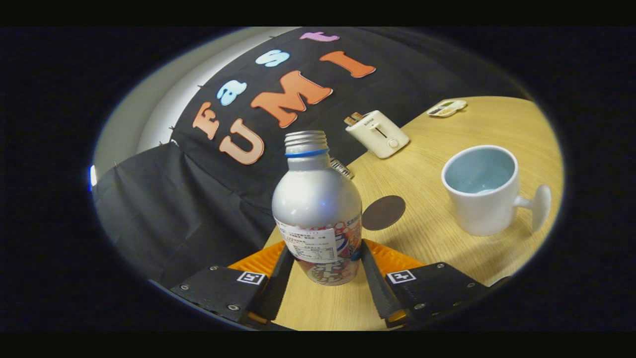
[request] Depth ordering question: the silver aluminium bottle @ (318, 214) in front of pixel (236, 220) relative to the camera?
[reply] yes
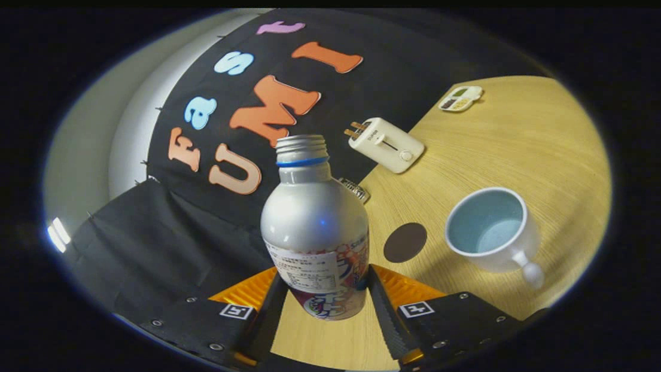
[request] Depth ordering question: the toaster @ (386, 144) in front of pixel (299, 274) relative to the camera?
[reply] no
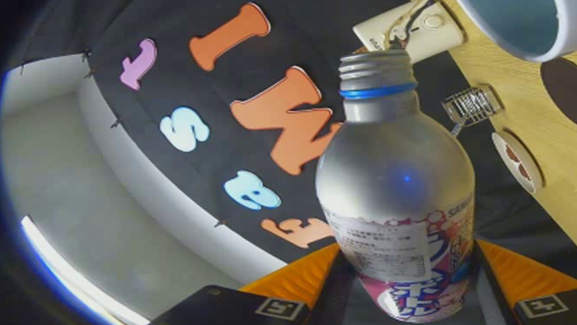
[request] Depth ordering question: the silver bottle @ (397, 168) in front of pixel (250, 154) relative to the camera?
[reply] yes
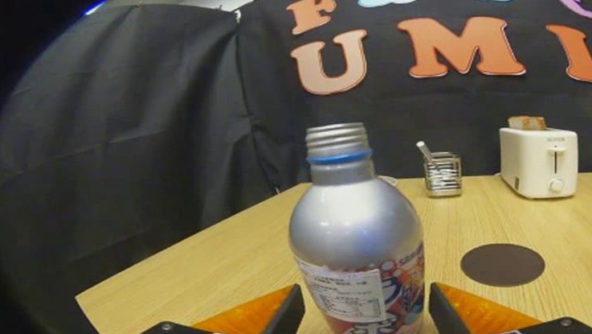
[request] Depth ordering question: the silver aluminium bottle @ (357, 236) in front of the round dark brown coaster @ (502, 264) relative to the camera?
[reply] yes
